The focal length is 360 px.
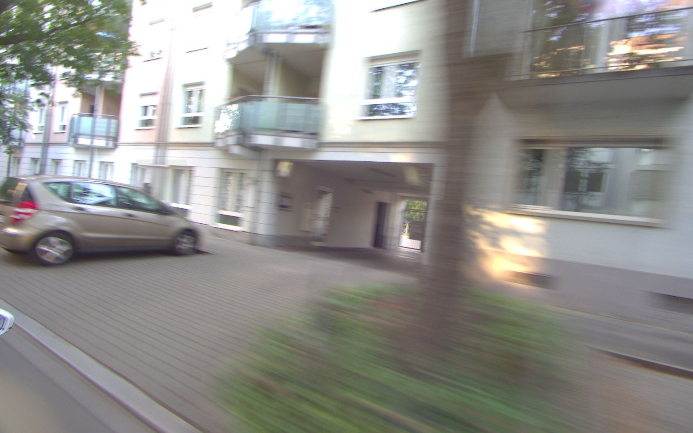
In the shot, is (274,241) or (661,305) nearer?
(661,305)

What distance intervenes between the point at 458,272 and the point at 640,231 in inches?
248

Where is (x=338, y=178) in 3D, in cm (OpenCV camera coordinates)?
(-38, -188, 1471)

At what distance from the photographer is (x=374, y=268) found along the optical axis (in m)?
9.34

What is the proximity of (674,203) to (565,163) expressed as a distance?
19.3 feet

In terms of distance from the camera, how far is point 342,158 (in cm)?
969

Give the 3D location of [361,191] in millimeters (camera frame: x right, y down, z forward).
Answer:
(635, -1526, 16446)

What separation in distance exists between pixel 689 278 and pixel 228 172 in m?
12.1

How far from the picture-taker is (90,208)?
6755 millimetres

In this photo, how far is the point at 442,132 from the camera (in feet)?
7.13

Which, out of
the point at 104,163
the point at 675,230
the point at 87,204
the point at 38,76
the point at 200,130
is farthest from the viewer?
the point at 104,163

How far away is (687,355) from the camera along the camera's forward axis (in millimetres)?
4712

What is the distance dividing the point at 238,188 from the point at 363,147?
5019 millimetres

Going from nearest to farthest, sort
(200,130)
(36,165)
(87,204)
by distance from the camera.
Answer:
(87,204)
(200,130)
(36,165)

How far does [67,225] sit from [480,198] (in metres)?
7.28

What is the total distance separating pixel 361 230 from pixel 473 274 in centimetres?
1467

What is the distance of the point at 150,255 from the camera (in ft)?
27.3

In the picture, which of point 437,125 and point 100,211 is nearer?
point 437,125

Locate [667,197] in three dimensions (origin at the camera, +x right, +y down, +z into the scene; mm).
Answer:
(5554, -485, 6190)

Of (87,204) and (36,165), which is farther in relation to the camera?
(36,165)

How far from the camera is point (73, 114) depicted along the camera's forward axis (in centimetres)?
1861

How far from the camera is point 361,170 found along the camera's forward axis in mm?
12189

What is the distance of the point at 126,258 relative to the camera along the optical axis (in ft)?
25.2
